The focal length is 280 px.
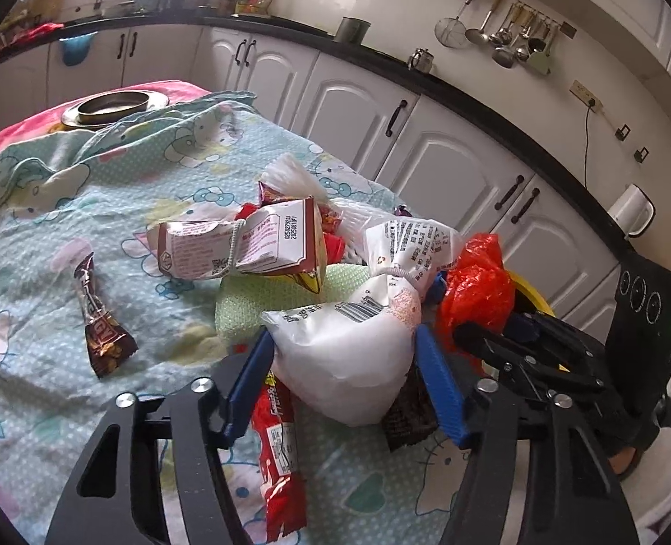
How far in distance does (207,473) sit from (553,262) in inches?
35.54

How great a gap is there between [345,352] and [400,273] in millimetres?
59

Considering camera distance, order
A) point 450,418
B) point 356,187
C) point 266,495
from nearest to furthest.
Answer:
point 450,418
point 266,495
point 356,187

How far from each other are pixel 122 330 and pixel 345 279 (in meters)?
0.144

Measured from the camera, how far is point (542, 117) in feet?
2.704

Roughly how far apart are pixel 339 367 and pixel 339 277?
0.086 metres

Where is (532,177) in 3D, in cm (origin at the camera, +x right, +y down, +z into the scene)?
(53.4, -25.3, 58.3)

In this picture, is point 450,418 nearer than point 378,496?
Yes

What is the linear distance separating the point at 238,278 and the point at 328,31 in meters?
1.644

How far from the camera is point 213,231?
149 millimetres

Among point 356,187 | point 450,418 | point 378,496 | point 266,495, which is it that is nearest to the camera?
point 450,418

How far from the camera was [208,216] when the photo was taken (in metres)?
0.223

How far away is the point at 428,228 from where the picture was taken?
164mm

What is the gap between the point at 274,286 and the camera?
16.2cm

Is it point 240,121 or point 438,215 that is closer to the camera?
point 240,121

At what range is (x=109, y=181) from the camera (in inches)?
7.54

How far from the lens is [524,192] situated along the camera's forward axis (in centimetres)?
61.6

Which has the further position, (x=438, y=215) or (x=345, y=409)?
(x=438, y=215)

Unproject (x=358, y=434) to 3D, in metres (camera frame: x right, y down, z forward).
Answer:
(0.014, 0.099, 0.149)

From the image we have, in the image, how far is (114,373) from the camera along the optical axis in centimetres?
11.1

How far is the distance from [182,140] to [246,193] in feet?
0.399

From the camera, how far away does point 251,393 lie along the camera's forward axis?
0.083 metres

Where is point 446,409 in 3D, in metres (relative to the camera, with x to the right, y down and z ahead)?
(0.035, 0.044, 0.076)
